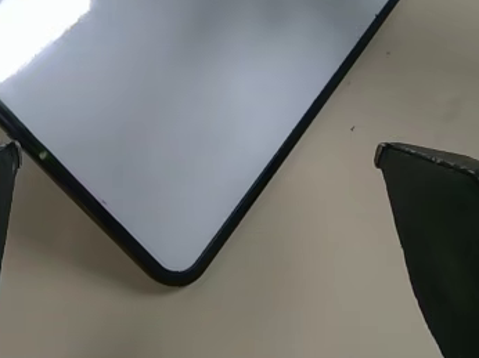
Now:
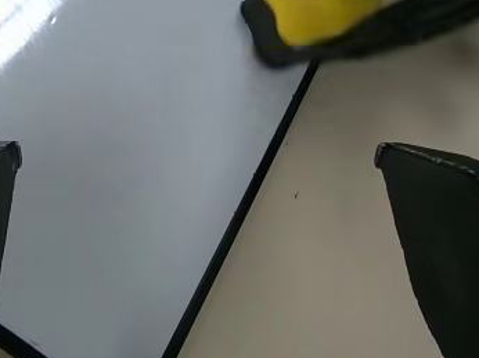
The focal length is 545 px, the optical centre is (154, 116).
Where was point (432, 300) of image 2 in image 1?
on the gripper
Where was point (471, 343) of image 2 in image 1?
on the gripper
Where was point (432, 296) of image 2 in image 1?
on the gripper
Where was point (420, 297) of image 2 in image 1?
on the gripper
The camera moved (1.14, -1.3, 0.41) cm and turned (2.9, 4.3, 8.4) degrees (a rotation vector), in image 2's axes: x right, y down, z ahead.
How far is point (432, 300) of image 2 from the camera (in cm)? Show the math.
Match in image 1: it moves with the camera, so can't triangulate
Depth by eye ≈ 8.4 cm
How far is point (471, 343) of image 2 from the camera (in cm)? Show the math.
Match in image 1: it moves with the camera, so can't triangulate
Depth by eye ≈ 7.4 cm
